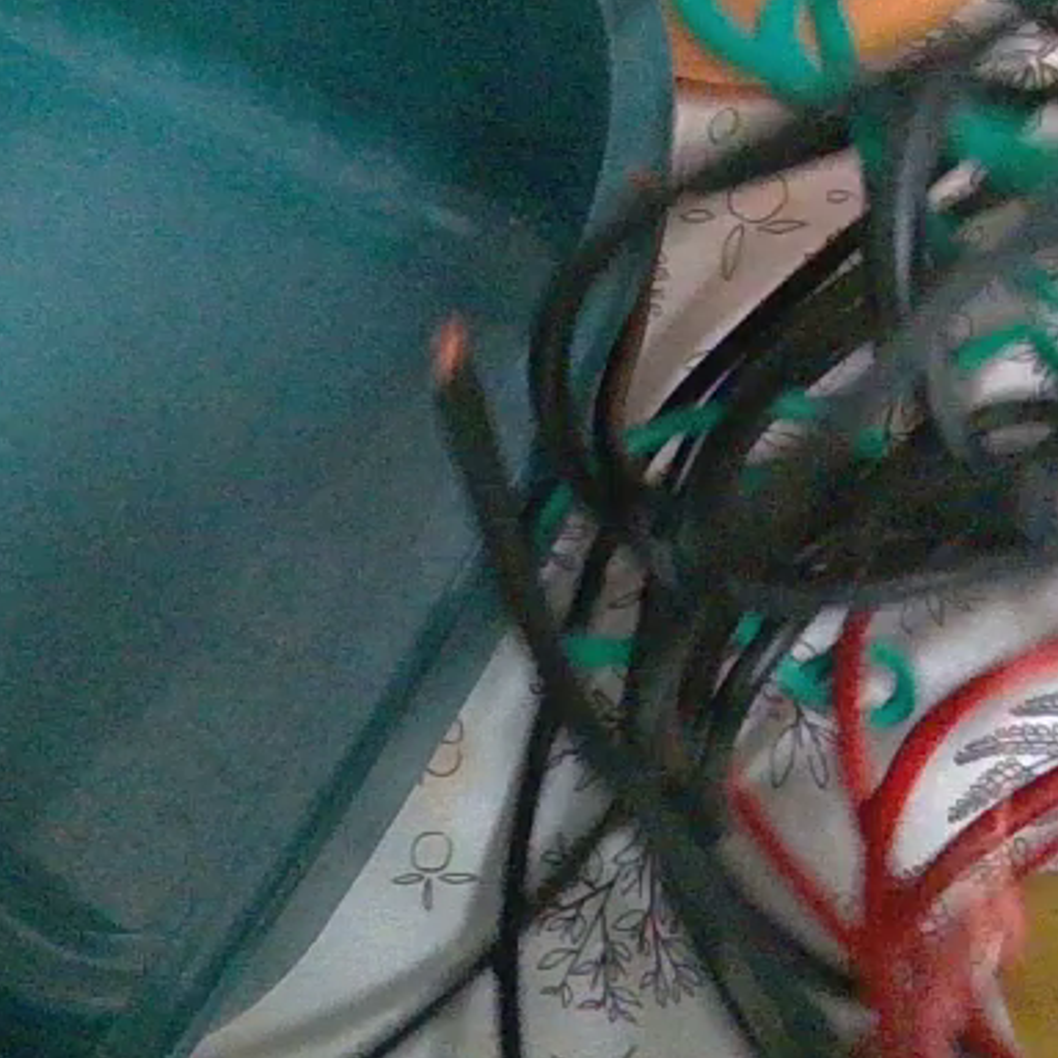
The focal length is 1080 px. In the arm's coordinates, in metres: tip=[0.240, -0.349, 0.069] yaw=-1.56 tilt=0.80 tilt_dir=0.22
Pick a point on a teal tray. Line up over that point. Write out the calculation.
Teal tray: at (20, 230)
Spot straight below the gripper: (554, 929)
Gap right in the image ≈ -0.089 m
Gap up in the image ≈ 0.119 m
Image right, in the arm's axes = (cos(yaw), sin(yaw)) = (cos(-1.56), sin(-1.56)) = (0.011, -1.000)
Image up, in the arm's axes = (-sin(yaw), cos(yaw)) = (1.000, 0.011)
Move = gap right × image right + gap up × image up = -0.089 × (0.011, -1.000) + 0.119 × (1.000, 0.011) = (0.118, 0.090) m
Target = tip + move = (0.240, -0.349) + (0.118, 0.090) = (0.358, -0.259) m
Distance to move = √(0.118² + 0.090²) = 0.148 m
Lined up already (within 0.02 m)? 0.148 ≥ 0.02, so no
